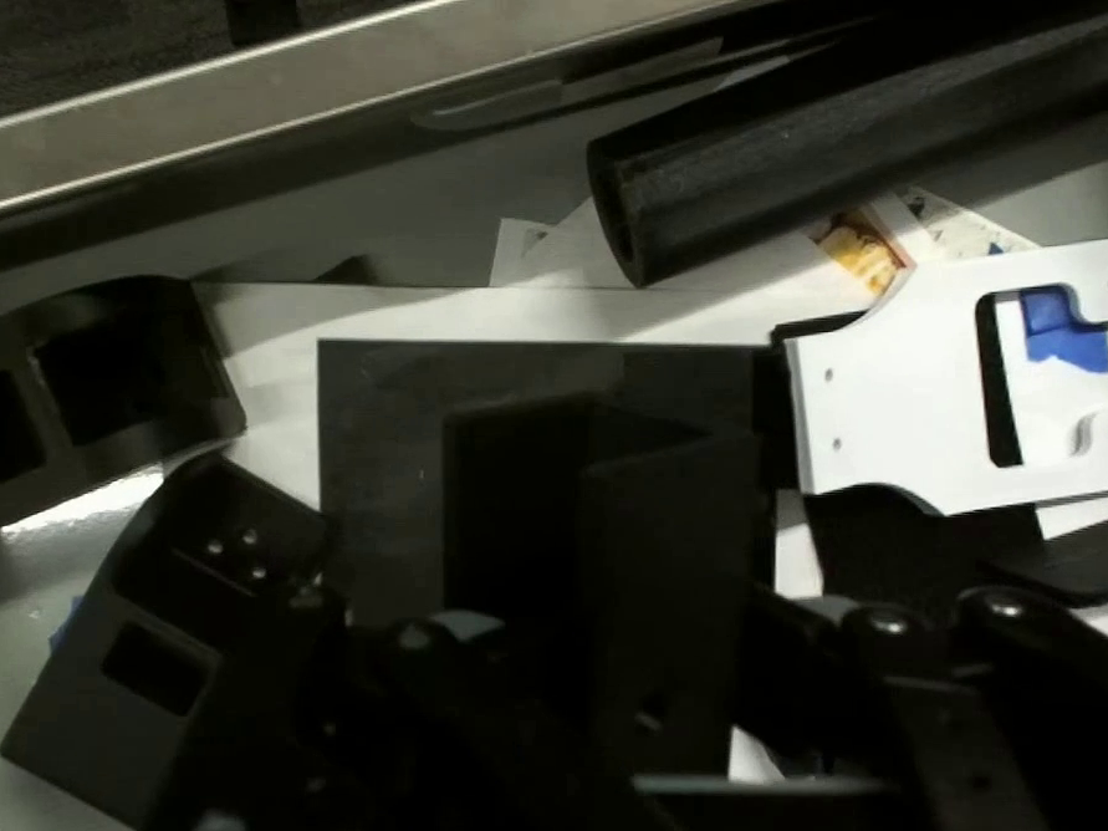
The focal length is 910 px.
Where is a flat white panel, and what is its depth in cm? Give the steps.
Pixel: (884, 412)
Edges: (1008, 251), (1040, 507)
Apparent span = √((1040 − 1008)² + (507 − 251)²) = 258 px
Physical span ≈ 7.2 cm
Depth = focal length × physical span ÷ apparent span = 910 × 7.2 ÷ 258 = 25.4 cm
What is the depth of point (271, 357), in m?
0.260
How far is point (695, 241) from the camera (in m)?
0.227
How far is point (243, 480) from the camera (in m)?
0.259
